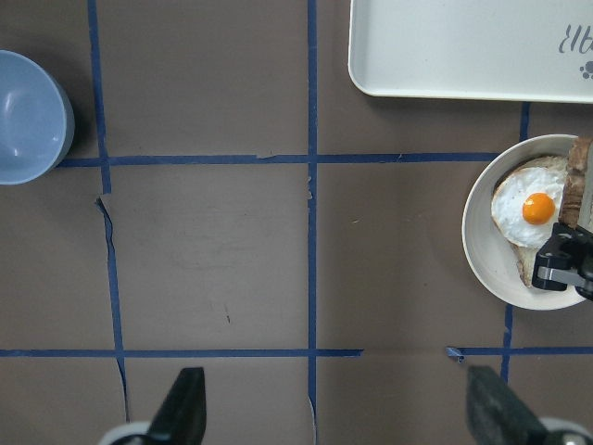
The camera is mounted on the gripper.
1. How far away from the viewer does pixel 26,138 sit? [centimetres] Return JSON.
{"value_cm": 47.4}
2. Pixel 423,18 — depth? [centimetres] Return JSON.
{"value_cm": 46.6}
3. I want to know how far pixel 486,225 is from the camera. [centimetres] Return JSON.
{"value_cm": 49.8}
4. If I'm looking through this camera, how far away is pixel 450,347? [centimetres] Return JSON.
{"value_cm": 53.0}
